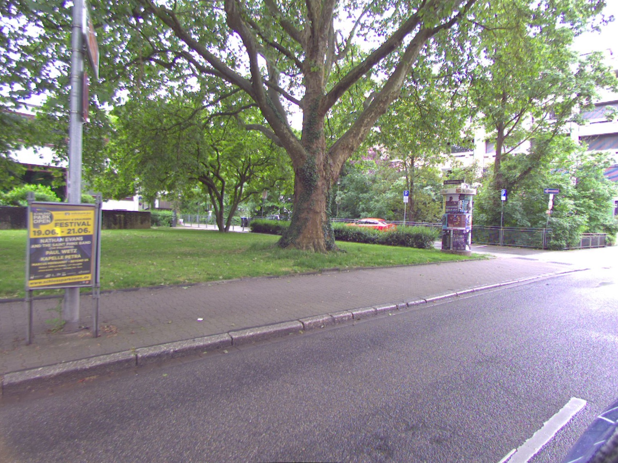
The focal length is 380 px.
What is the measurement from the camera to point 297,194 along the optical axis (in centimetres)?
1237

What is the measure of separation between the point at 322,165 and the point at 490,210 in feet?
59.5

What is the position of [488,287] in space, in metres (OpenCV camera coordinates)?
(4.39, 1.32, 9.54)

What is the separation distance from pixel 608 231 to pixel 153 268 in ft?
107

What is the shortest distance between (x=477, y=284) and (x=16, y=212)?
23.5m

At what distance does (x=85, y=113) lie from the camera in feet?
14.7

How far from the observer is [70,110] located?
4481 mm

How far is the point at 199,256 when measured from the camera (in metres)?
10.9

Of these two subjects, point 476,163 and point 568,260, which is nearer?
point 568,260

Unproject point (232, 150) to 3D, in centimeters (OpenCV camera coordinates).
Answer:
(-507, -516, 2523)

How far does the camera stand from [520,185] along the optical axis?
25.2 meters

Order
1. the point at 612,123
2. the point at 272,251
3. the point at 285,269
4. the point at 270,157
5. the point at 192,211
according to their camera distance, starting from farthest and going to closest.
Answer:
the point at 192,211, the point at 612,123, the point at 270,157, the point at 272,251, the point at 285,269

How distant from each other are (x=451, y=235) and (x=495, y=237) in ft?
37.4

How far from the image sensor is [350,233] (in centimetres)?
2360

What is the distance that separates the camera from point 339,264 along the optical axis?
10.6 metres

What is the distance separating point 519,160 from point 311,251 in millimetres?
21039

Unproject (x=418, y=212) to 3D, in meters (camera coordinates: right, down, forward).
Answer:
(9.54, -1.58, 33.55)

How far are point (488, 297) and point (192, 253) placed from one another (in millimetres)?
8028

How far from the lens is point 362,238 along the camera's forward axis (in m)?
23.1

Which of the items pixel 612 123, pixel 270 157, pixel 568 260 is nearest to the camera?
pixel 568 260

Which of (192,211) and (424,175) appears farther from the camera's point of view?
(192,211)

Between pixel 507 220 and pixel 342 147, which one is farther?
pixel 507 220

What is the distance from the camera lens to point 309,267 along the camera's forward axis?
9858 millimetres
